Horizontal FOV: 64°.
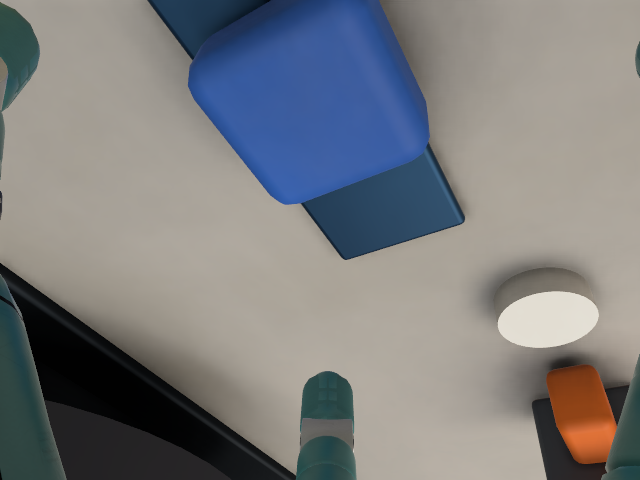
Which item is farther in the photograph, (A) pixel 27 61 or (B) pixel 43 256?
(B) pixel 43 256

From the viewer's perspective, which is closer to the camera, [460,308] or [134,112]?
[134,112]

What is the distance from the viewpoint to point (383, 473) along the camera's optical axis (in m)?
0.577

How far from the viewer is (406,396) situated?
1.477ft

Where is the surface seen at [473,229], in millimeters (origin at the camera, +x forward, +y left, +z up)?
(303, -91, 6)

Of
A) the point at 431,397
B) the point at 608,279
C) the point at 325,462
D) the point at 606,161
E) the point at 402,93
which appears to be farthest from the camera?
the point at 431,397

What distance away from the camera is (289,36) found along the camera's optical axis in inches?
7.13

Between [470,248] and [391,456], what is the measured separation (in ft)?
1.049

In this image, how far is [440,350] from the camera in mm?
395

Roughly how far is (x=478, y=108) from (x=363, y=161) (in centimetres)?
7.3

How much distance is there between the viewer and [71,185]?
30.8cm

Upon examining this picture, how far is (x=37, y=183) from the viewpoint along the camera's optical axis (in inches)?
12.20

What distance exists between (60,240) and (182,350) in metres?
0.139

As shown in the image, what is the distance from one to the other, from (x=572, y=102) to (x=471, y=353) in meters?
0.216

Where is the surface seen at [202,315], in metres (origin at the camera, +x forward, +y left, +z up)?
(0.392, 0.090, -0.058)

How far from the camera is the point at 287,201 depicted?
9.32 inches

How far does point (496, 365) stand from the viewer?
40.3cm

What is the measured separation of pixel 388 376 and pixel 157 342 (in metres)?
0.194

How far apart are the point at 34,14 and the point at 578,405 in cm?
39.6

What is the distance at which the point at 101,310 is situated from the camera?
0.400 meters

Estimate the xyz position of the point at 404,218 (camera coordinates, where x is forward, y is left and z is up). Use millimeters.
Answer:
(291, -48, 12)

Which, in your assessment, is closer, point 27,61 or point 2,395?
point 2,395

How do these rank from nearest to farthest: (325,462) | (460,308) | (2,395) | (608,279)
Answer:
(2,395)
(325,462)
(608,279)
(460,308)
